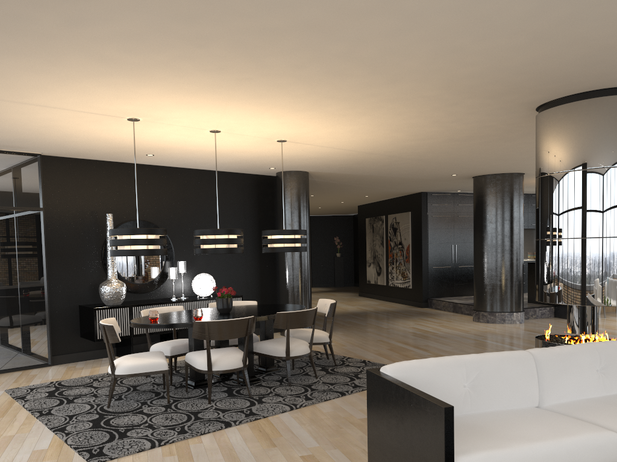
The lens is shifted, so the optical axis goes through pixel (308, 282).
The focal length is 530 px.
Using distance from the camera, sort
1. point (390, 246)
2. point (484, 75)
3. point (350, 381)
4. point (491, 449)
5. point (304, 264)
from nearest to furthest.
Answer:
point (491, 449)
point (484, 75)
point (350, 381)
point (304, 264)
point (390, 246)

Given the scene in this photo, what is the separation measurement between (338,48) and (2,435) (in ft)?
12.9

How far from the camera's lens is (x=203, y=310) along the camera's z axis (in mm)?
6098

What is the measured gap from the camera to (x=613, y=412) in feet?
9.55

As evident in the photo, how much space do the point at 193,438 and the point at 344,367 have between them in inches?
104

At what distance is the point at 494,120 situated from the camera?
5.52 metres

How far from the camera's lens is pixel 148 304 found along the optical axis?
23.6ft

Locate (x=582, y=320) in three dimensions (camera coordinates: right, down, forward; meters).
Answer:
(2.49, 0.36, 4.84)

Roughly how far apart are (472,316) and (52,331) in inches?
307

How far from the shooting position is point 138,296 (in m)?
7.71

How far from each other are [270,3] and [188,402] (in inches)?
140

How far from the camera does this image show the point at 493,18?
3039 mm

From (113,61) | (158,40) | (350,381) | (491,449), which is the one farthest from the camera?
(350,381)

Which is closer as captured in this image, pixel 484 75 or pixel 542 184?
pixel 484 75

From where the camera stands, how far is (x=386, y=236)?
1423 centimetres

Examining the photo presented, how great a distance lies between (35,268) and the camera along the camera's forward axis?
268 inches

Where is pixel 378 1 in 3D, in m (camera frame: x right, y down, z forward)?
(0.37, -1.48, 2.80)

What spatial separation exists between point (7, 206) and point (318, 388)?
4.47 metres

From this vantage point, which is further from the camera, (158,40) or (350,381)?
(350,381)

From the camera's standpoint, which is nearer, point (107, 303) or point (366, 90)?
point (366, 90)

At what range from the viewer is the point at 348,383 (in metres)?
5.62

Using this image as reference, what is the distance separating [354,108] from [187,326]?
8.46ft

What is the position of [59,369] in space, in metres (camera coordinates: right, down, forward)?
(-3.15, 1.11, 6.75)
